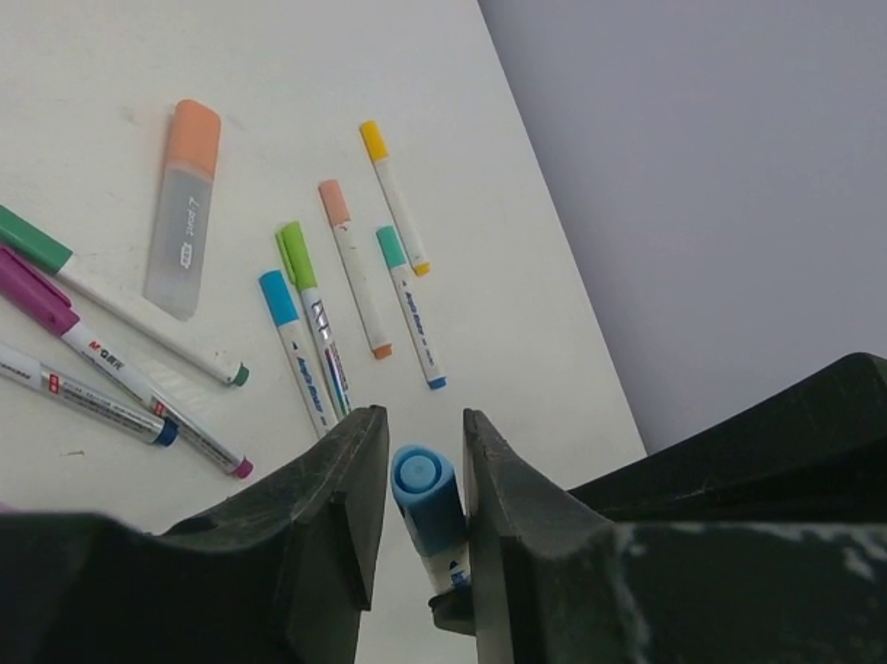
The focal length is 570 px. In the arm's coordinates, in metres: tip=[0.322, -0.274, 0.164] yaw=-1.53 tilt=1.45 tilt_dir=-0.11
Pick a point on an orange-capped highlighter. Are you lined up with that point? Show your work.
Orange-capped highlighter: pixel (184, 204)
Going straight down, the gripper lands at: (148, 502)
Offset right in the picture ≈ -0.025 m, after correcting for the viewing angle (in raw pixels, the point is right of the landing spot)
Offset up in the picture ≈ 0.137 m
Picture right, in the arm's axes = (cos(yaw), sin(yaw)) = (cos(-1.53), sin(-1.53)) = (0.041, -0.999)
Picture up, in the arm's axes = (-sin(yaw), cos(yaw)) = (0.999, 0.041)
Move = offset right × picture right + offset up × picture up = -0.025 × (0.041, -0.999) + 0.137 × (0.999, 0.041) = (0.136, 0.031) m
New position = tip + move = (0.322, -0.274) + (0.136, 0.031) = (0.458, -0.243) m
Distance to move = √(0.136² + 0.031²) = 0.139 m
Lined up (within 0.02 m)? 0.139 ≥ 0.02, so no
